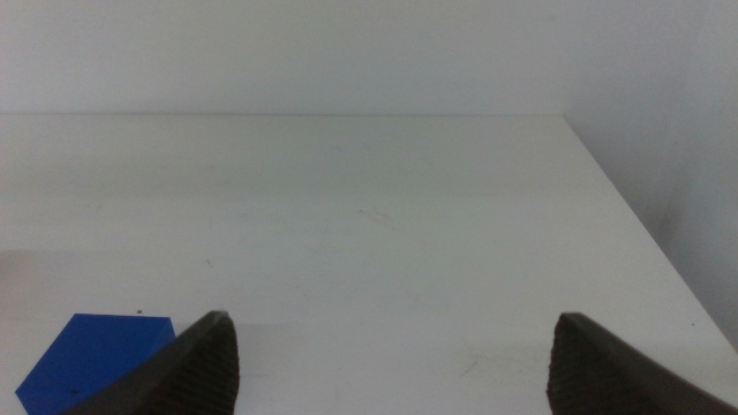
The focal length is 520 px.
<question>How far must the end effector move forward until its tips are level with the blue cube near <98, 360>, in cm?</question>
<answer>9.9 cm</answer>
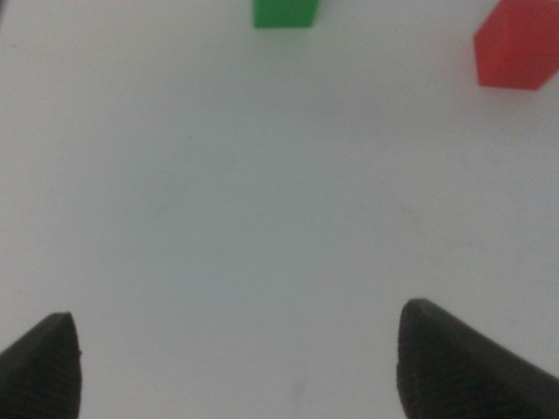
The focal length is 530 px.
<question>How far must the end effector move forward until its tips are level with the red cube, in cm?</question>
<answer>30.2 cm</answer>
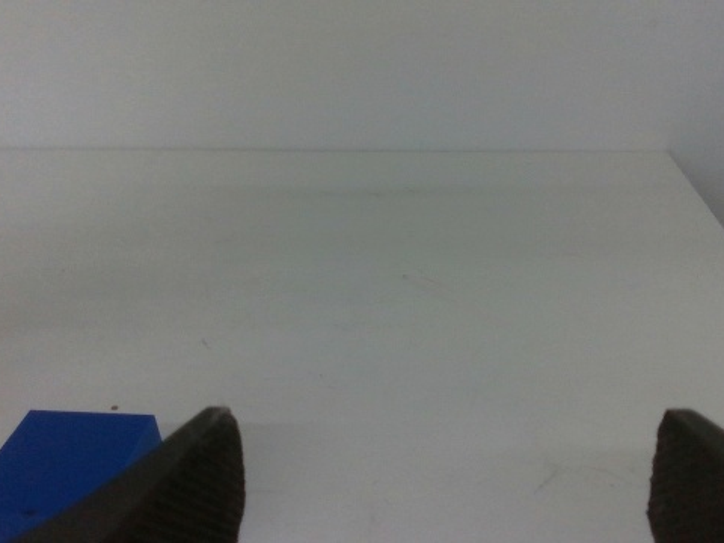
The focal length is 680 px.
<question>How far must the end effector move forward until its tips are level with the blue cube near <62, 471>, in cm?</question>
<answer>9.9 cm</answer>
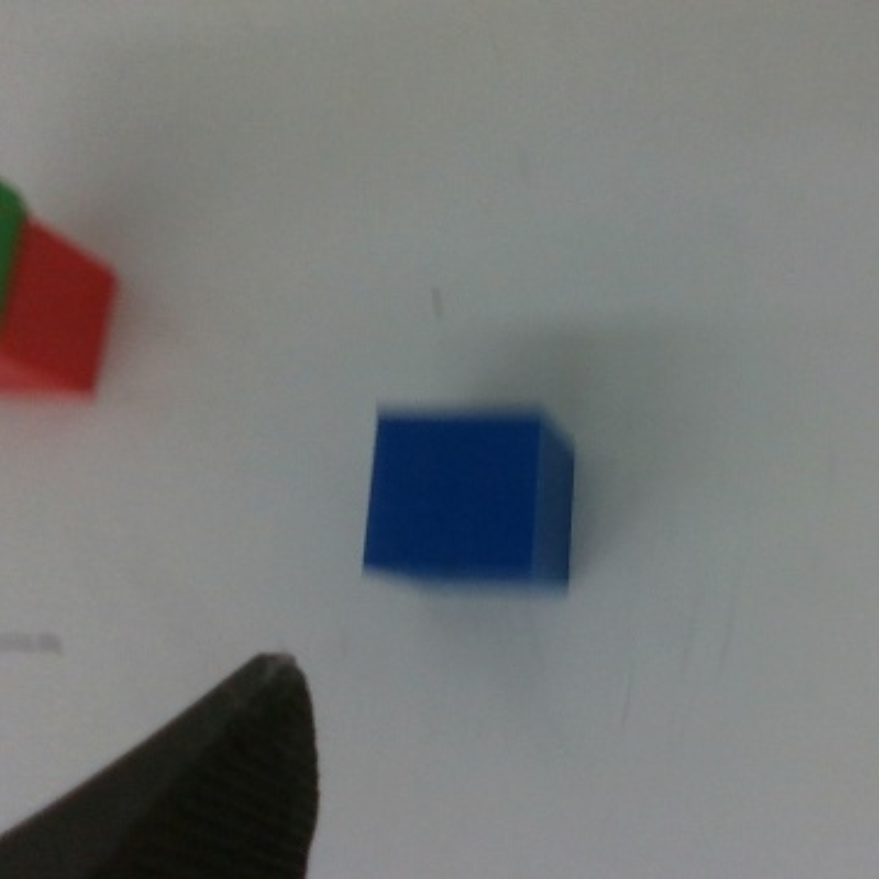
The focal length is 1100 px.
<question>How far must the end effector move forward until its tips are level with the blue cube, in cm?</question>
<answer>18.3 cm</answer>
